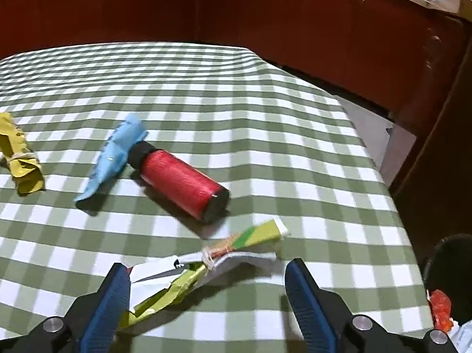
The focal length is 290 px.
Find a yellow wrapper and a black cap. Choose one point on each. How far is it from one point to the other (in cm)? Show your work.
Yellow wrapper: pixel (8, 136), depth ≈ 19.3 cm
Black cap: pixel (142, 149), depth ≈ 17.3 cm
Offset across the image ≈ 12.9 cm
Depth offset = 19.3 − 17.3 = 2.0 cm
Distance = √(offset across the image² + depth offset²) = √(12.9² + 2.0²) = 13.1 cm
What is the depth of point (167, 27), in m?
1.572
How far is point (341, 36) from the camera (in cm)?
126.4
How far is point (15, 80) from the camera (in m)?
0.341
